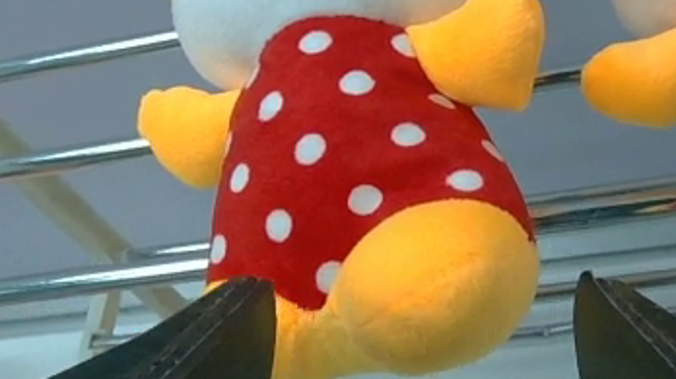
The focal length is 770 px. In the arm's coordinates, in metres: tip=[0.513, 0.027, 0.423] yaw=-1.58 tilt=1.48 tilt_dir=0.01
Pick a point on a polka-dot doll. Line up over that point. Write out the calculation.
Polka-dot doll: at (354, 2)
Spot straight below the gripper: (414, 290)
Error right in the picture ≈ -0.016 m
Error up in the picture ≈ 0.086 m
Picture right, in the arm's axes = (cos(yaw), sin(yaw)) = (cos(-1.58), sin(-1.58)) = (-0.009, -1.000)
Picture up, in the arm's axes = (-sin(yaw), cos(yaw)) = (1.000, -0.009)
Move = error right × picture right + error up × picture up = -0.016 × (-0.009, -1.000) + 0.086 × (1.000, -0.009) = (0.086, 0.015) m
Goal = tip + move = (0.513, 0.027) + (0.086, 0.015) = (0.599, 0.042) m
Distance to move = √(0.086² + 0.015²) = 0.087 m
Lined up before moving (within 0.02 m)? 0.087 ≥ 0.02, so no
